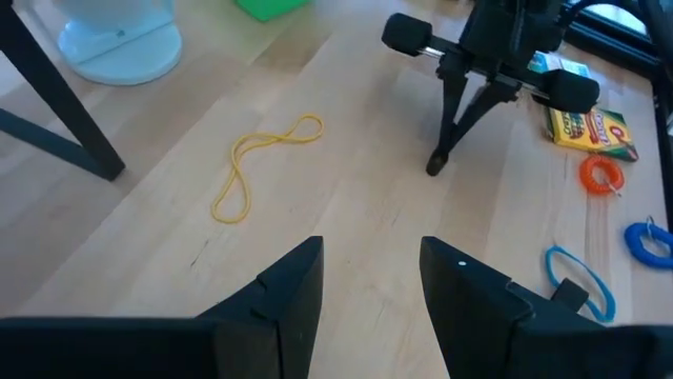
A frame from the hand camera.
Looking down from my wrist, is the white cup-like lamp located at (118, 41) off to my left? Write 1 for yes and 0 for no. 1
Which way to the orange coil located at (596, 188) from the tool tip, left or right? It's right for the orange coil located at (596, 188).
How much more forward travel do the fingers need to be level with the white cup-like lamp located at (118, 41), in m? About 0.247 metres, forward only.
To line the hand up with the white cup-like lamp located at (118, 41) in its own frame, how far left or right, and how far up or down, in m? Shift 0.218 metres left and 0.081 metres up.
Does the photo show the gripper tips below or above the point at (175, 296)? The gripper tips appear above the point at (175, 296) in the photo.
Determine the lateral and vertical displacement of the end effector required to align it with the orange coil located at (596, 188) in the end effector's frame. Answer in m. It's 0.260 metres right and 0.062 metres down.
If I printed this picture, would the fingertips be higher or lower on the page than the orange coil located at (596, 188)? In the picture, the fingertips appear lower than the orange coil located at (596, 188).
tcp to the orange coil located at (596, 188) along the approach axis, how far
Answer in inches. Roughly 9.4 inches ahead of the tips.
